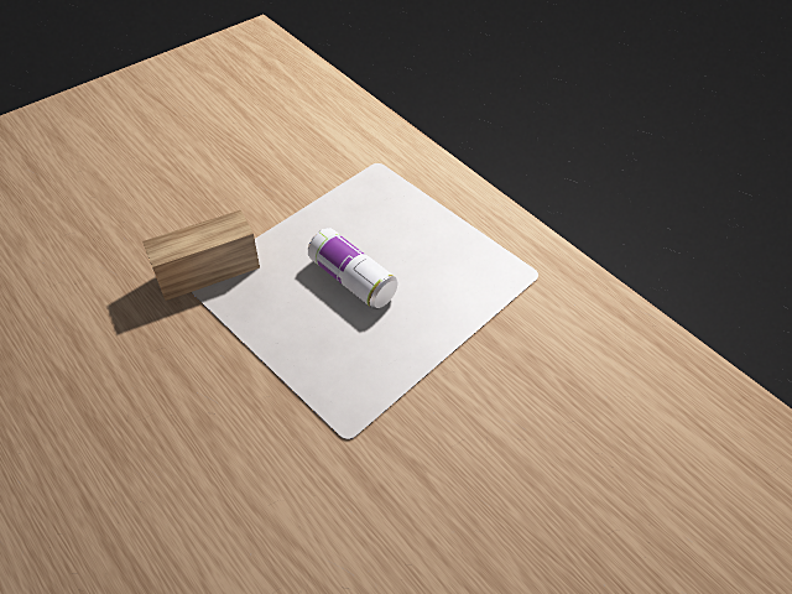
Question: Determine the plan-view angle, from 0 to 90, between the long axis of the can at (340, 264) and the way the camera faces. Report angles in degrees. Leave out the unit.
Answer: 48

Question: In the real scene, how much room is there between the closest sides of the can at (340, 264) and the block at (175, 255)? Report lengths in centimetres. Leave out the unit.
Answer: 7.0

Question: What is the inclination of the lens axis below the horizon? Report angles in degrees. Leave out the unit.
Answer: 52

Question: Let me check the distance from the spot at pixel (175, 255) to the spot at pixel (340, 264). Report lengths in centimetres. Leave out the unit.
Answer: 21.8

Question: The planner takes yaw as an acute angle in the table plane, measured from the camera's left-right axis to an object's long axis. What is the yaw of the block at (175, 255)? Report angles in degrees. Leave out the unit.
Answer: 27

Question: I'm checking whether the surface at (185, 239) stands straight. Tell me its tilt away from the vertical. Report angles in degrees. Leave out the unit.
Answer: 90

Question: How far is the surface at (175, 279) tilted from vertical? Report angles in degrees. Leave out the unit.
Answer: 0

